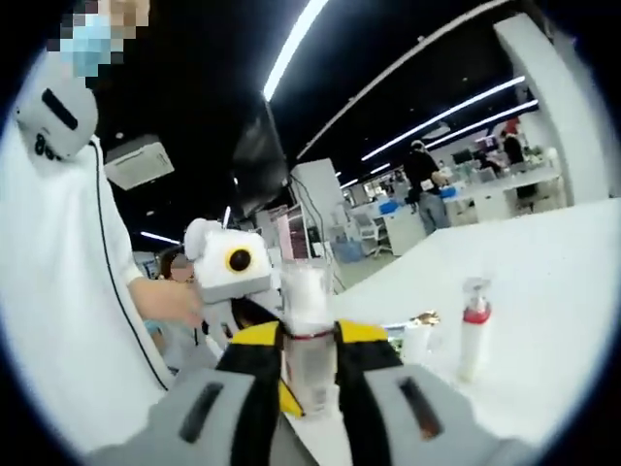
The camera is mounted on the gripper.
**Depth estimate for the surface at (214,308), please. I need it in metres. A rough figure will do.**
0.17 metres

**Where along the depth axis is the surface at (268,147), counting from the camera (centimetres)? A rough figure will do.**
63 centimetres

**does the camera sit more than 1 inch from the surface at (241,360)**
yep

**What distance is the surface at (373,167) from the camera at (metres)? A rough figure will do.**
5.10 metres

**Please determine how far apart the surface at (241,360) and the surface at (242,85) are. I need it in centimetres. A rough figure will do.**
243 centimetres

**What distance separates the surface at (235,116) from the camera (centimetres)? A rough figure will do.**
220 centimetres

